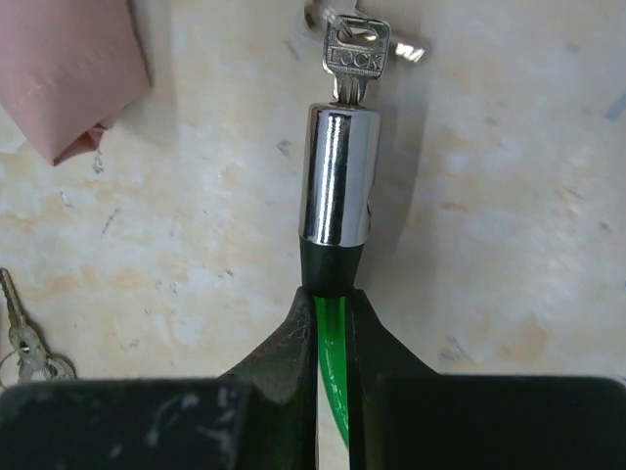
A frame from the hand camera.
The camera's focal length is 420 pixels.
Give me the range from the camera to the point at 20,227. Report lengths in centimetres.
The depth is 19.7 cm.
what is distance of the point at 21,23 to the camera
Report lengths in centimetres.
The camera is 13.2 cm from the point at 21,23.
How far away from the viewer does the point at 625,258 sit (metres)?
Depth: 0.123 m.
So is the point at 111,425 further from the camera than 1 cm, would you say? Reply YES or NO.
YES
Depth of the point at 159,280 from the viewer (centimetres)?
Approximately 18.2 cm.
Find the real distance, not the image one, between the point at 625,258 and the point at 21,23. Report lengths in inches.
Roughly 7.7 in.
